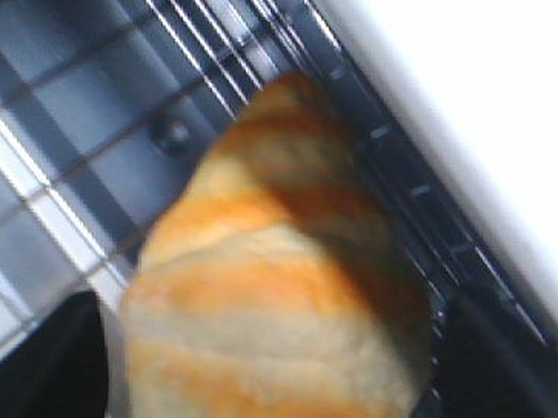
The point at (395, 68) nearer to the lens than the bread at (282, 341)? (Y/N)
Y
What is the depth value of the point at (328, 103)?
Around 20.5 centimeters
whether the point at (405, 411) is farther from the viewer than the point at (357, 2)
(Y/N)
Y
nearer the camera? the point at (400, 346) or the point at (548, 386)
The point at (548, 386)
How far is the bread at (282, 341) to the point at (548, 386)?
Around 8.9 centimeters
What's the depth of the point at (451, 2) in this frame?
Around 9.5 centimeters
How far does the point at (328, 103) sit from the point at (451, 2)?
Around 11.0 centimeters
How far from the point at (405, 411) is the point at (357, 2)?
Around 11.6 centimeters
